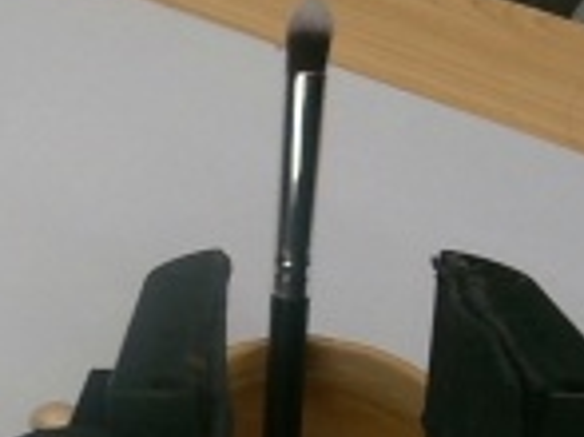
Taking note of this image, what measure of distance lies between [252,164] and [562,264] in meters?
0.11

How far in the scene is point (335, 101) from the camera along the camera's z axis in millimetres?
324

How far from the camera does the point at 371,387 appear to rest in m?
0.17

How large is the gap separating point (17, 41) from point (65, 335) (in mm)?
144

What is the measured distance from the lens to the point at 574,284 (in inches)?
10.67

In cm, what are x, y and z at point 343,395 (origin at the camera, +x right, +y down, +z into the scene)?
(1.0, 3.7, 17.6)

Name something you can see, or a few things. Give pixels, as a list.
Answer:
- slim makeup brush (295, 276)

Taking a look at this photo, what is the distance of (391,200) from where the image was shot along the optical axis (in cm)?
29.3

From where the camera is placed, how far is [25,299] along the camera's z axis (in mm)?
265

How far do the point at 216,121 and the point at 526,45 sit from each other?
146 millimetres

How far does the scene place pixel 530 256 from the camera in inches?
10.97

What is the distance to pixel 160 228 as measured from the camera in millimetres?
285

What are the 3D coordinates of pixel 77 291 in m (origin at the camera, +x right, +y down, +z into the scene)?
(-0.067, 0.023, 0.268)

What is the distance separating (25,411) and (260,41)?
0.17m

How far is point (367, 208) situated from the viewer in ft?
0.95

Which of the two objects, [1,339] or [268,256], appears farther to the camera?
[268,256]
